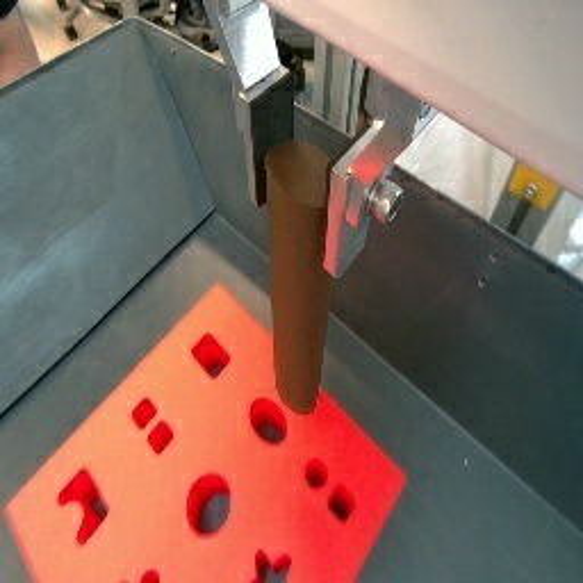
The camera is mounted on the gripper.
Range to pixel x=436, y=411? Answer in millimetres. 358 mm
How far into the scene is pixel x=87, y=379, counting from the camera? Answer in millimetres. 383 mm
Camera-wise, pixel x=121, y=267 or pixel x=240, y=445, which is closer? pixel x=240, y=445
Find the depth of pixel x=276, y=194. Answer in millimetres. 137 mm
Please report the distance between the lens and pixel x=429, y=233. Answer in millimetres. 309 mm
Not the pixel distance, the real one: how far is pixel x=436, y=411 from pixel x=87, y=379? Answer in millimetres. 369 mm
